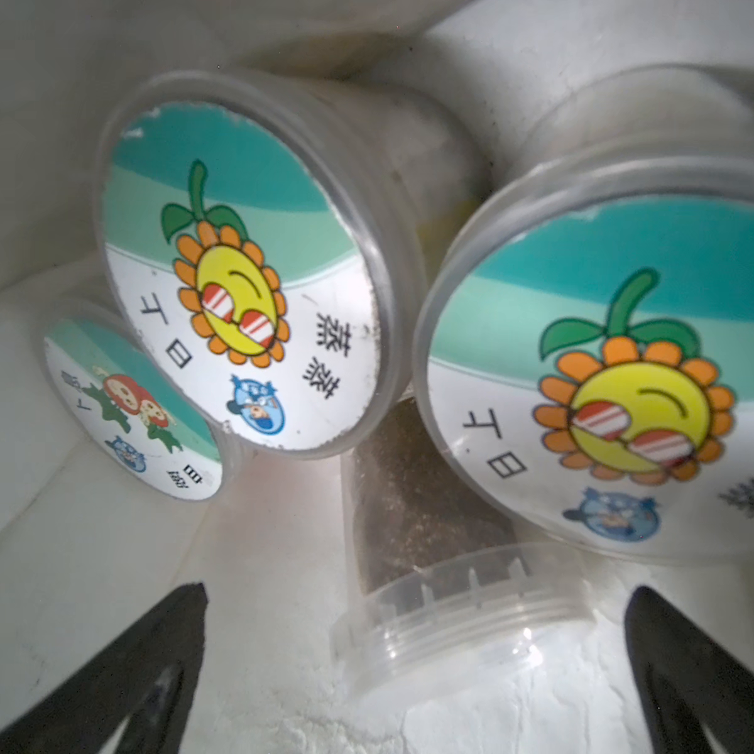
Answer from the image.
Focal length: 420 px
From the current fingertip position, the small sunflower jar at pixel (695,352) is reached by moving four centimetres to the right, six centimetres up and zero centimetres back.
To be level with the tiny jar at pixel (141,422), the gripper must still advance six centimetres.
In the plane perpendicular to the gripper's axis, the tool must move to align with the tiny jar at pixel (141,422) by ten centimetres to the left and one centimetre up.
